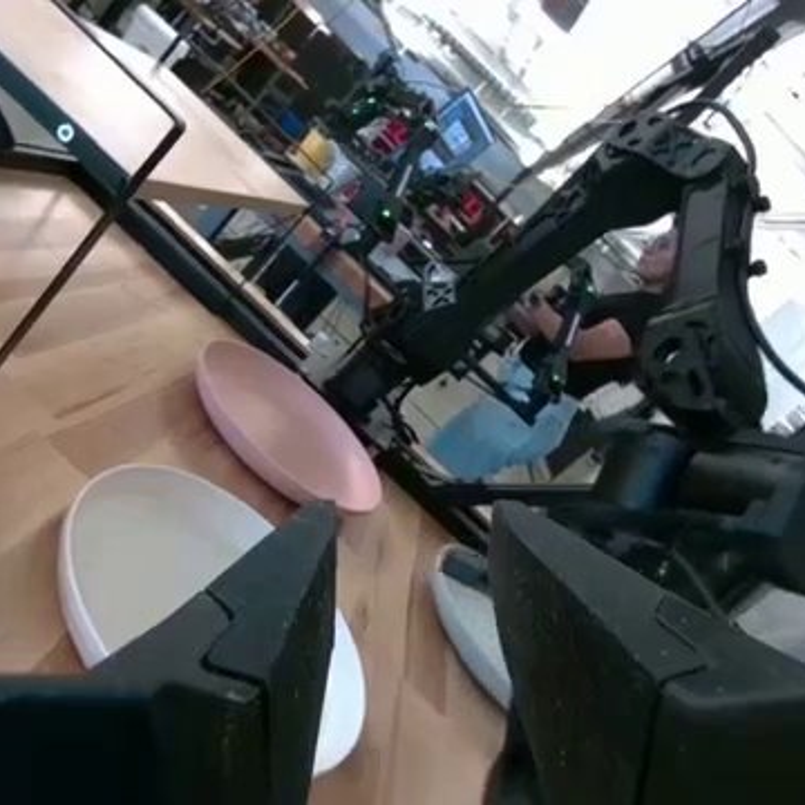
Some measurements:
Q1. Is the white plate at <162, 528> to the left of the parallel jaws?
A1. Yes

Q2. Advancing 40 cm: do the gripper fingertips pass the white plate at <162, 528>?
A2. Yes

